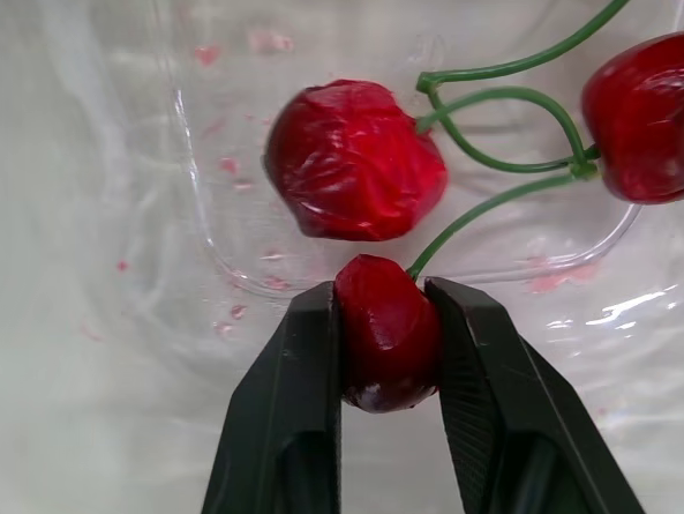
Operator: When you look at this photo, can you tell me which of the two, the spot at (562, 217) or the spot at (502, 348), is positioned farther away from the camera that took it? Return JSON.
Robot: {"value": "spot at (562, 217)"}
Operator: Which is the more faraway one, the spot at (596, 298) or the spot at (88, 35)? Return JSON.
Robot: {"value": "spot at (596, 298)"}
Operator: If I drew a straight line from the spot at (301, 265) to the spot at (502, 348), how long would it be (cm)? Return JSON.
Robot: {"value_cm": 5.4}
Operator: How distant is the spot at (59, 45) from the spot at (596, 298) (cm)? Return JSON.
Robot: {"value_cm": 13.9}
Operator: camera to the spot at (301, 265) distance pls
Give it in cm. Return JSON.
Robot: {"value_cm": 10.9}
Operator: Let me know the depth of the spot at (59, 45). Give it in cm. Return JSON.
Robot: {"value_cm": 9.5}
